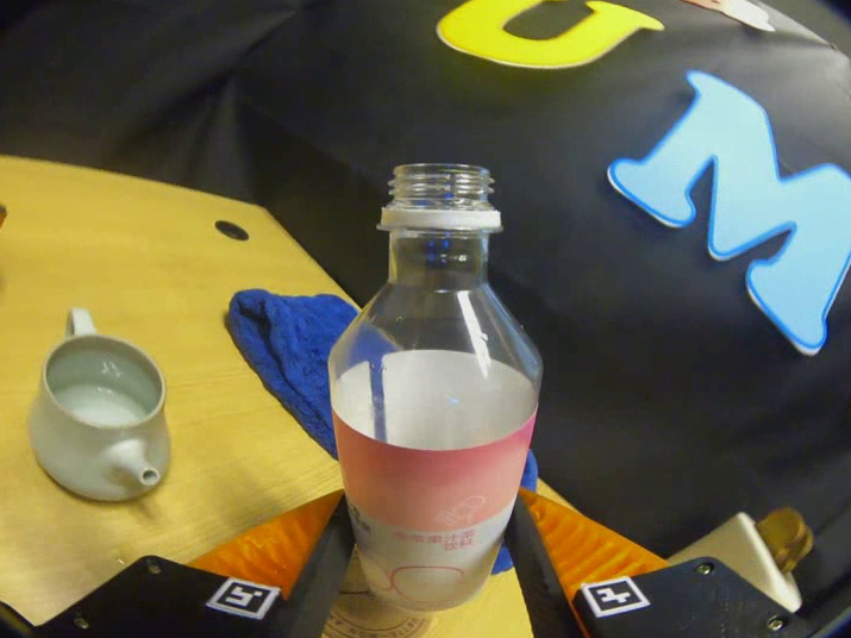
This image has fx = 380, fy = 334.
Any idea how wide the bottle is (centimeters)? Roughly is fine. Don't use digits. Five centimetres
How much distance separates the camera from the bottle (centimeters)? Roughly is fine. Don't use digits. Nine centimetres
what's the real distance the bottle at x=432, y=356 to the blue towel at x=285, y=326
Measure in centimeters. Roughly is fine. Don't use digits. Twenty-eight centimetres
